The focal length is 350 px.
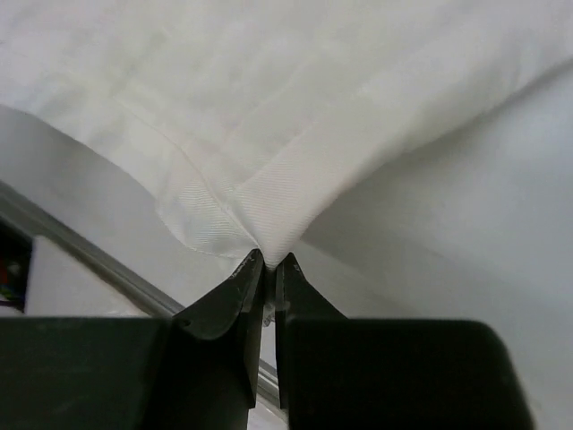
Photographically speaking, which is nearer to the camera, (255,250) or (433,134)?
(255,250)

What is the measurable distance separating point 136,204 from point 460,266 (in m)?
0.298

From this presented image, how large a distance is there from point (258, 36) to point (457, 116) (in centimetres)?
15.1

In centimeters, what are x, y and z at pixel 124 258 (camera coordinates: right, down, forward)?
(-17.3, 4.1, 37.3)

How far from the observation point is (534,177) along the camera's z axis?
210 millimetres

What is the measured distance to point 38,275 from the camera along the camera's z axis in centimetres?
44.2

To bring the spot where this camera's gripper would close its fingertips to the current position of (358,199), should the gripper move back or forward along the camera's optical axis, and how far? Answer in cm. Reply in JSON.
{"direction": "forward", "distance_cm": 10.8}

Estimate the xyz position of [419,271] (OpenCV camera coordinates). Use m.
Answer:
(0.094, 0.036, 0.247)

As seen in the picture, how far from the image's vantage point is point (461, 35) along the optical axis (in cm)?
20.2

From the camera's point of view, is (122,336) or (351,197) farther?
(351,197)

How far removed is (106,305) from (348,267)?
287mm

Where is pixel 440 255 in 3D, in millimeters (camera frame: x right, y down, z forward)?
(105, 24, 240)

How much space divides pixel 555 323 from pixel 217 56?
0.297 meters

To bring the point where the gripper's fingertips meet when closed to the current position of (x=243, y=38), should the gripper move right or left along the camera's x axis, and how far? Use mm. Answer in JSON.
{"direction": "left", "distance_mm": 26}

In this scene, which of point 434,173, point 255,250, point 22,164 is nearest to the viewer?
point 255,250

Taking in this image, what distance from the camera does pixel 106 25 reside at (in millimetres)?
303

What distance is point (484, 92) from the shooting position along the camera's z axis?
20.5 centimetres

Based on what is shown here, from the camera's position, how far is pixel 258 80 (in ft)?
0.845

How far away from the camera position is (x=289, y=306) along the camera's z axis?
0.086 m

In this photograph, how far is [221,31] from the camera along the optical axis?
0.267 metres

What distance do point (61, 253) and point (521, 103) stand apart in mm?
473

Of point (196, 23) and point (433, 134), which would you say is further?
point (196, 23)

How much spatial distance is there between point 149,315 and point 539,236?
0.352 m

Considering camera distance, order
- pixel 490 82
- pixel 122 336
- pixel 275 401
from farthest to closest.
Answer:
pixel 275 401 → pixel 490 82 → pixel 122 336

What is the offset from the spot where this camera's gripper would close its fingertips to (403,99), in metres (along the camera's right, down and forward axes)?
(0.077, -0.090, 0.063)

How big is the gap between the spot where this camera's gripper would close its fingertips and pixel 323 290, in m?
0.142

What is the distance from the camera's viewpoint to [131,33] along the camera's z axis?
29.6cm
